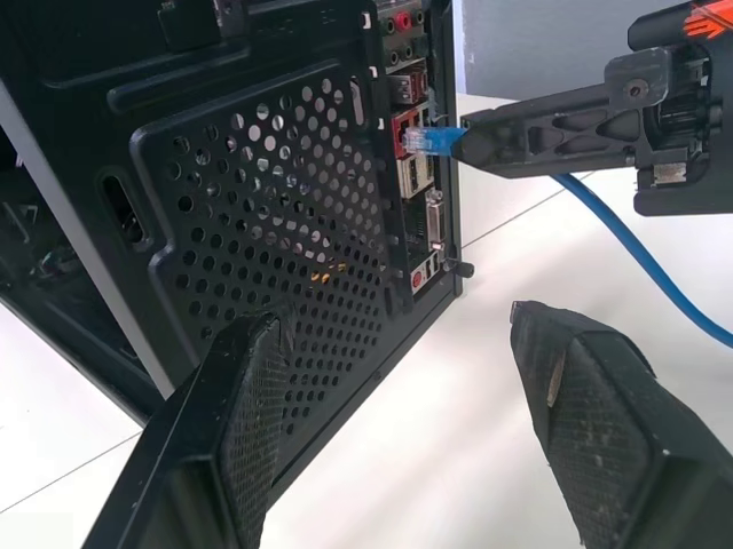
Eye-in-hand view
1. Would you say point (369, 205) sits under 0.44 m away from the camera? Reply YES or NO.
YES
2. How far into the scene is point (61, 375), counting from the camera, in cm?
That's 28.0 cm.
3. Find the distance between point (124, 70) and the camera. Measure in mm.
About 111 mm.
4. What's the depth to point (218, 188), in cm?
I'd estimate 13.8 cm.
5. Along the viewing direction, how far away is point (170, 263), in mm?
131 mm, roughly.
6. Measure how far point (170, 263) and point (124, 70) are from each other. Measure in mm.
roughly 52 mm
